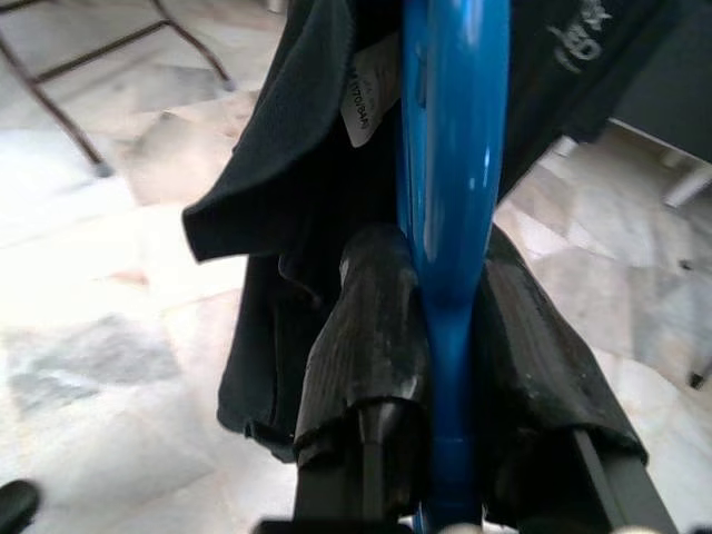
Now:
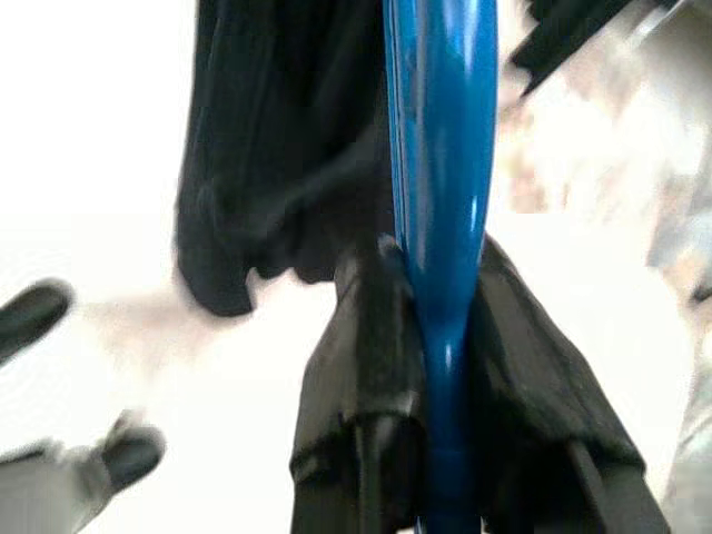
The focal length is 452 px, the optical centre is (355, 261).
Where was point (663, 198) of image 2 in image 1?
[629, 291]
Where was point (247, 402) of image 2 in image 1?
out of view
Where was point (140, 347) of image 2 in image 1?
out of view
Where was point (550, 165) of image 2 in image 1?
hidden
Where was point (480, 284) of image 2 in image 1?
on the gripper
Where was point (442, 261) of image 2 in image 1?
on the gripper
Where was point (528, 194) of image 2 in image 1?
hidden
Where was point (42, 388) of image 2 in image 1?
out of view
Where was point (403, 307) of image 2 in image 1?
on the gripper
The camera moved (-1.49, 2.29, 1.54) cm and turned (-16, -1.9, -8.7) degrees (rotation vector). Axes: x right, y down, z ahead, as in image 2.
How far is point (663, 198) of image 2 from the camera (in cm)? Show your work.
In image 1: (629, 291)
Lens distortion: small
Without the rotation = (629, 291) rotated by (16, 1.9, 8.7) degrees = (654, 207)
Disparity in x = 654 - 663 = -9 px, too small to triangulate
Depth by eye ~ 110.2 cm
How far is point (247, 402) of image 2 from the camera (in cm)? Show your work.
In image 1: out of view, so can't triangulate
Depth by eye ~ 70.6 cm
